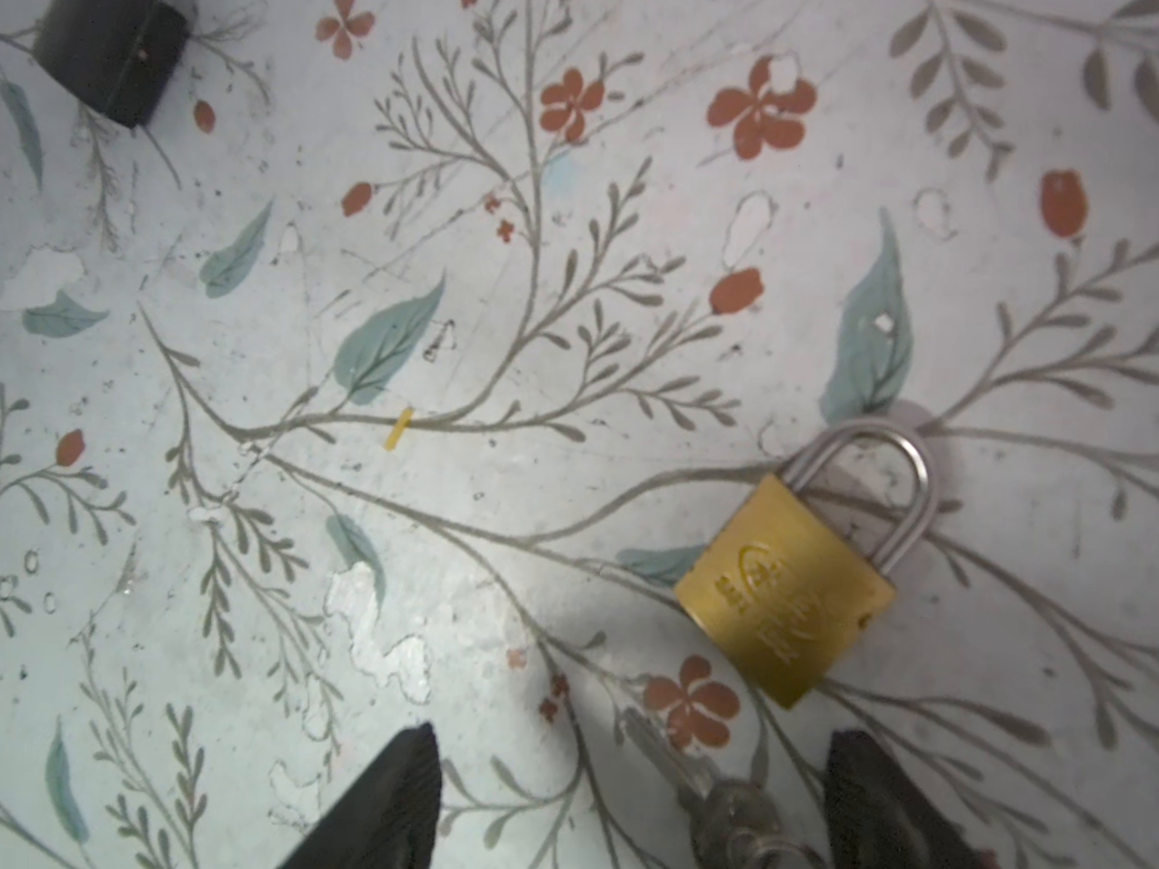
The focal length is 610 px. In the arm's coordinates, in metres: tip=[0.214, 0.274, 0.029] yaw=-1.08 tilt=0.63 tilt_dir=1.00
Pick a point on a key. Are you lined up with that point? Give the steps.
Key: pixel (733, 817)
Spot straight below the gripper: (654, 731)
Gap right in the image ≈ 0.014 m
Gap up in the image ≈ -0.013 m
Image right, in the arm's axes = (cos(yaw), sin(yaw)) = (cos(-1.08), sin(-1.08)) = (0.471, -0.882)
Image up, in the arm's axes = (-sin(yaw), cos(yaw)) = (0.882, 0.471)
Move = gap right · image right + gap up · image up = 0.014 · (0.471, -0.882) + (-0.013) · (0.882, 0.471) = (-0.005, -0.018) m
Goal = tip + move = (0.214, 0.274) + (-0.005, -0.018) = (0.209, 0.256) m
Distance to move = √((-0.005)² + (-0.018)²) = 0.019 m
Lined up (within 0.02 m)? 0.019 < 0.02, so yes
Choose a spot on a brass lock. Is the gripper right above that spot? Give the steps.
Brass lock: pixel (792, 585)
Spot straight below the gripper: (654, 731)
Gap right in the image ≈ 0.025 m
Gap up in the image ≈ 0.026 m
Image right, in the arm's axes = (cos(yaw), sin(yaw)) = (cos(-1.08), sin(-1.08)) = (0.471, -0.882)
Image up, in the arm's axes = (-sin(yaw), cos(yaw)) = (0.882, 0.471)
Move = gap right · image right + gap up · image up = 0.025 · (0.471, -0.882) + 0.026 · (0.882, 0.471) = (0.035, -0.010) m
Goal = tip + move = (0.214, 0.274) + (0.035, -0.010) = (0.249, 0.264) m
Distance to move = √(0.035² + (-0.010)²) = 0.036 m
Lined up (within 0.02 m)? 0.036 ≥ 0.02, so no
